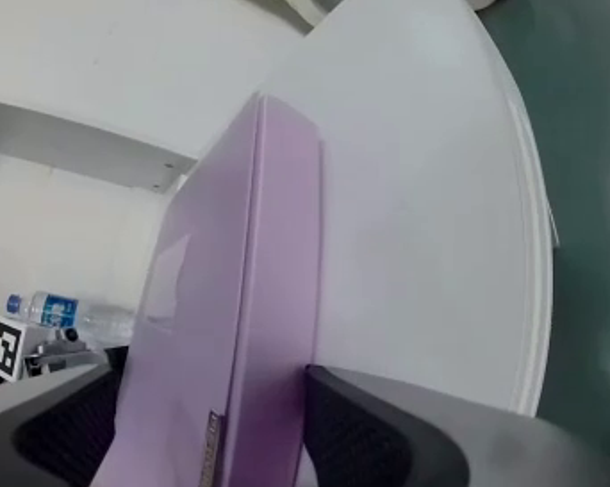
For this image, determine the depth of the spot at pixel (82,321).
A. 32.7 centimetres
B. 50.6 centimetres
A
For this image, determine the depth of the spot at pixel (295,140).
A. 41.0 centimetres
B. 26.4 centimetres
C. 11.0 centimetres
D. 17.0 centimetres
C
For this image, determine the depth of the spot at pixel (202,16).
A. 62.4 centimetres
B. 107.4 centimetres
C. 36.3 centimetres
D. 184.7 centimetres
A
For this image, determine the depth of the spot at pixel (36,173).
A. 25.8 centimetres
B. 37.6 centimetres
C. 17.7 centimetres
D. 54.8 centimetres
B
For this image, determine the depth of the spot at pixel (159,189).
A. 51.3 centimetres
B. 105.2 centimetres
A
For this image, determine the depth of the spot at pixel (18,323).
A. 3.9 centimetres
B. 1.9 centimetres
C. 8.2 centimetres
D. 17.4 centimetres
D
